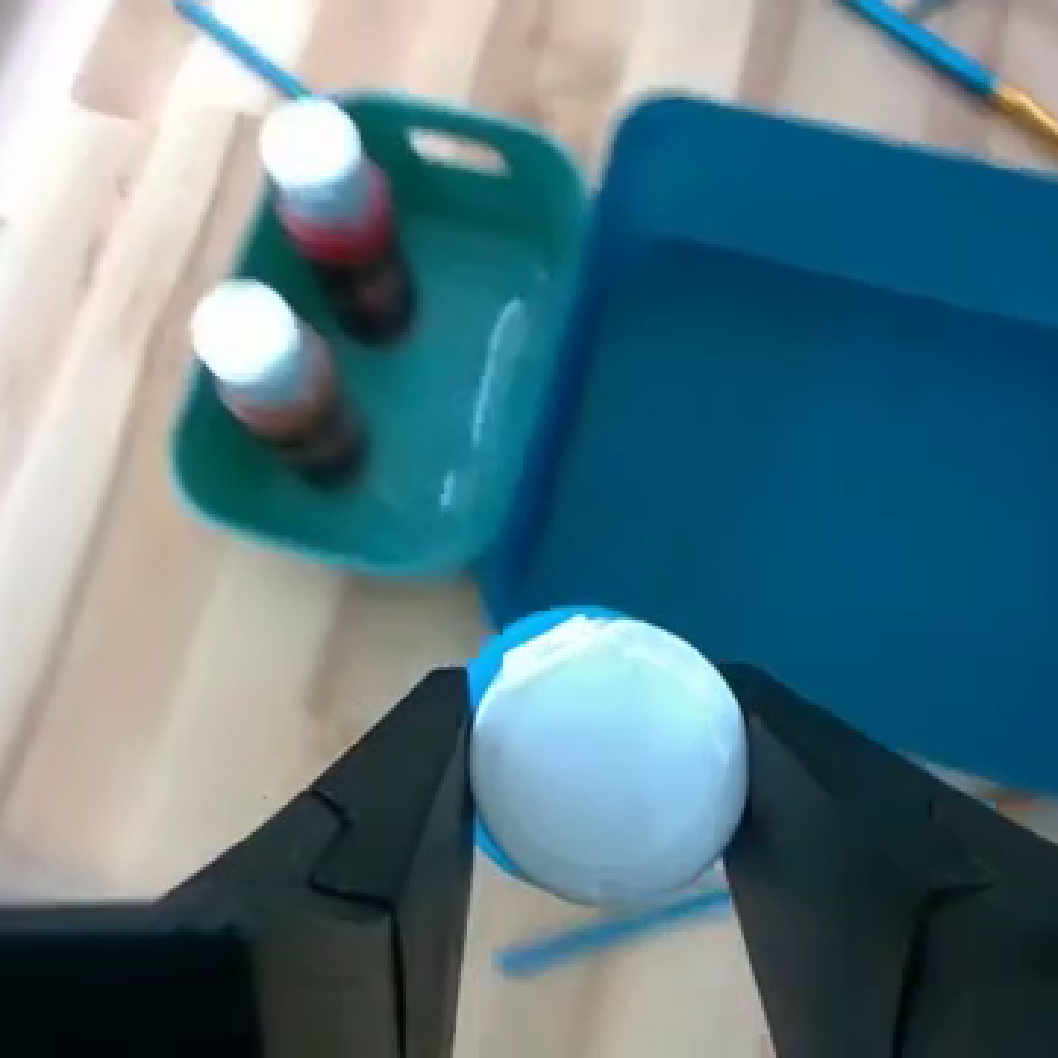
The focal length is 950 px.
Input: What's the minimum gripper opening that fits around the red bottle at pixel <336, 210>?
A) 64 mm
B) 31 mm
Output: B
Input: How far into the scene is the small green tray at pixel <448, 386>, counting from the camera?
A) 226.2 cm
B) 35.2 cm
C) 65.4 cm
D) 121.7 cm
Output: B
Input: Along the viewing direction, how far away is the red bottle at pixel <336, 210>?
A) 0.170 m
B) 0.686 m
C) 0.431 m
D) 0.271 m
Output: D
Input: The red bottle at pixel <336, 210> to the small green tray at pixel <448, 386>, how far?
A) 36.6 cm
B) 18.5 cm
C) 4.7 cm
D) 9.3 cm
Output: D
